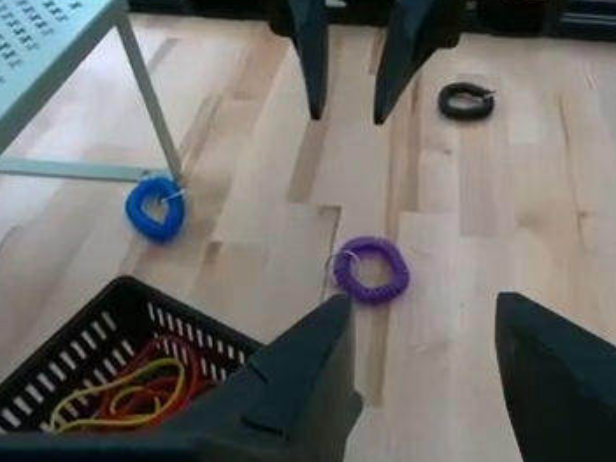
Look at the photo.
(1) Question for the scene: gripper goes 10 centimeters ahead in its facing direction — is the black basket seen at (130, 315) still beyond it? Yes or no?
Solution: yes
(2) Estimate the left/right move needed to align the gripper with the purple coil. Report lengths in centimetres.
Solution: left 1.9
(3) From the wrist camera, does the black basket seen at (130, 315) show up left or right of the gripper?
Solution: left
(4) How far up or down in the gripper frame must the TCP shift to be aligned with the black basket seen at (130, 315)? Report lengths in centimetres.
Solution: down 10.4
